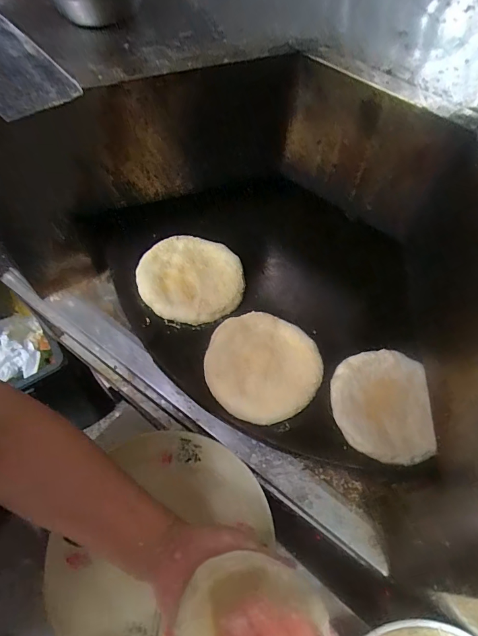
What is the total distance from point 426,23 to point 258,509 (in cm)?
103.7

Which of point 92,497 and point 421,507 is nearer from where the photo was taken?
point 92,497

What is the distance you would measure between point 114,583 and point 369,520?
0.302 m

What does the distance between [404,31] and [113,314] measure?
0.848 m

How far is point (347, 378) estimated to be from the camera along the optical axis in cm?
50.4

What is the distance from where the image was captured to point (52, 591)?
0.446 m

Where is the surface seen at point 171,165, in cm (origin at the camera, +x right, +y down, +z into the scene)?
(-9.0, -20.4, 53.9)

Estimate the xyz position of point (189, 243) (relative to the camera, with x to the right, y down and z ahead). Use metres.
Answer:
(-0.073, -0.110, 0.598)

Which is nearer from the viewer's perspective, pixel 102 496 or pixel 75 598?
pixel 102 496

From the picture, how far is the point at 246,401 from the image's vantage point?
47.6cm

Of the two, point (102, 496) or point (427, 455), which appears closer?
point (102, 496)

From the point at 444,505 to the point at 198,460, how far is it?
0.996 ft

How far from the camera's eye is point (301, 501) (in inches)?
19.46

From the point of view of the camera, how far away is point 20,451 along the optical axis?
0.334 metres

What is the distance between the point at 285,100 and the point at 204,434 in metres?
0.448

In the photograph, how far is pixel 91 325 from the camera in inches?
23.37

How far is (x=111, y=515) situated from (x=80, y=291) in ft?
1.292

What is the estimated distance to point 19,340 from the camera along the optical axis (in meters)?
1.063

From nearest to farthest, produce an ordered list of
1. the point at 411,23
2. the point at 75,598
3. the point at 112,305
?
the point at 75,598 → the point at 112,305 → the point at 411,23

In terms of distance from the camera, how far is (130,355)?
58.3 centimetres

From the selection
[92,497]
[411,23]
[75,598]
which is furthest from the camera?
[411,23]

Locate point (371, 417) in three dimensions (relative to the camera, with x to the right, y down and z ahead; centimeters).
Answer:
(15.9, 12.0, 48.3)

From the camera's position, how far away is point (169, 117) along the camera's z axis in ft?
1.524
